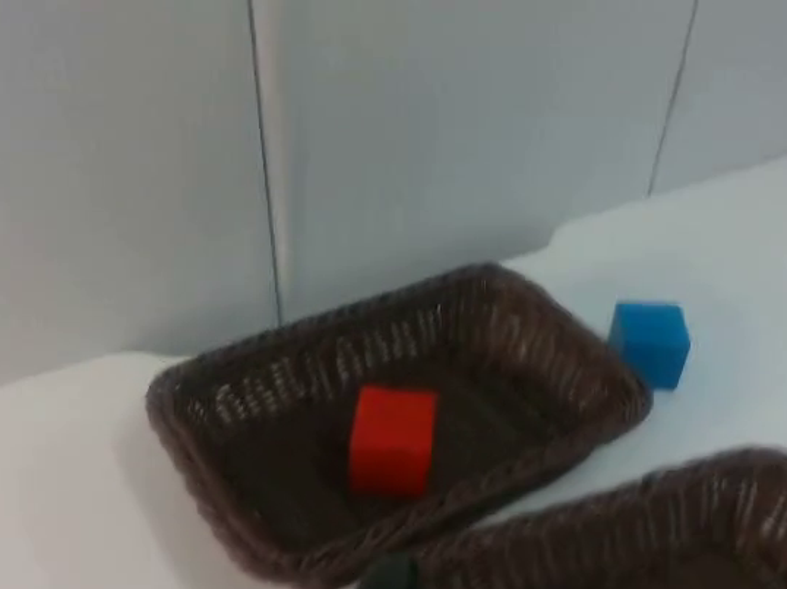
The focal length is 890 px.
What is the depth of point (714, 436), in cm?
65.2
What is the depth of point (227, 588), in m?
0.53
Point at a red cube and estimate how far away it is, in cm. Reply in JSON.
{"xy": [394, 423], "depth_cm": 54.8}
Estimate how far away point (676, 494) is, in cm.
53.2
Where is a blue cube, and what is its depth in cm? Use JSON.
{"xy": [651, 339], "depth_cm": 65.5}
